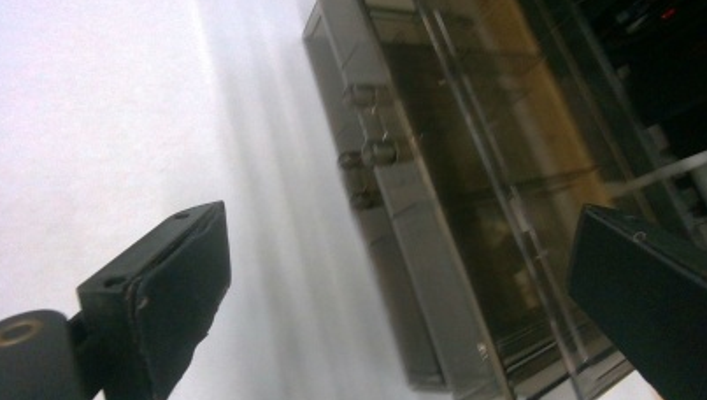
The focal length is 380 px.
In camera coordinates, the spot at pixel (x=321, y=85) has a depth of 24.8 cm.
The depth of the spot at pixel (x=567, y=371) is 12.7 cm.
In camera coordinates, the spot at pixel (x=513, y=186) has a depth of 14.3 cm.
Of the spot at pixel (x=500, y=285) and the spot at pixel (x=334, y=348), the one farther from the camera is the spot at pixel (x=334, y=348).
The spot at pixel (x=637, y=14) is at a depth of 159.4 cm.
